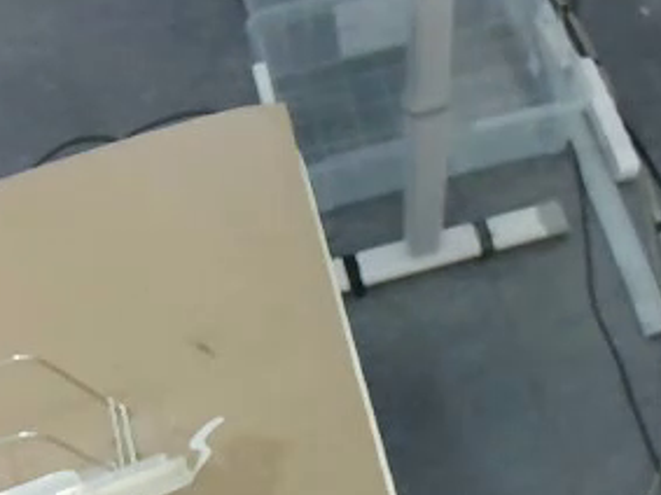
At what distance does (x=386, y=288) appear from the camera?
56.03 inches

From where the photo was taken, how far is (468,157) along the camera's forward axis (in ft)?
4.877

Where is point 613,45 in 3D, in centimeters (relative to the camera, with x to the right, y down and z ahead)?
(56.4, -42.1, 163.5)

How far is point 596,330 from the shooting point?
1352 mm

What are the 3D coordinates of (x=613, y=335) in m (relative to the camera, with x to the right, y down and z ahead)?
(0.466, 0.138, 1.347)

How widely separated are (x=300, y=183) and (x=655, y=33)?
142.2 cm

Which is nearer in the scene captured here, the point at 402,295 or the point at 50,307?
the point at 50,307

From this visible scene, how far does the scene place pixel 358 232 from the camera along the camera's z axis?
1468 mm

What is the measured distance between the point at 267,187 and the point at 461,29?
1285 millimetres

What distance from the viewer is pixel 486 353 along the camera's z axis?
53.25 inches

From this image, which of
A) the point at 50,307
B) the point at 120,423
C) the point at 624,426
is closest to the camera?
the point at 120,423

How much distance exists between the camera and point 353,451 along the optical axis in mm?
399

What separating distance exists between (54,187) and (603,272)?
1112 mm

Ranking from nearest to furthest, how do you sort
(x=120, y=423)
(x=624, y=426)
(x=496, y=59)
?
1. (x=120, y=423)
2. (x=624, y=426)
3. (x=496, y=59)

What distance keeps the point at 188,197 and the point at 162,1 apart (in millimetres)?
1417

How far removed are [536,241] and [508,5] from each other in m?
0.523

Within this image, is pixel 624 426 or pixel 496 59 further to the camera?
pixel 496 59

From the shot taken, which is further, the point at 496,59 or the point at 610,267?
the point at 496,59

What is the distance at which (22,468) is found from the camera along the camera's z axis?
0.411m

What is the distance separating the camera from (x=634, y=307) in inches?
53.79

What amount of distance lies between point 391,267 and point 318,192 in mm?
177

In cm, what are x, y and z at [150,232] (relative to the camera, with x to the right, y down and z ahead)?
(-9.9, -1.0, 46.4)

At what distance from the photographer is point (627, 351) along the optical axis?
1.330 metres
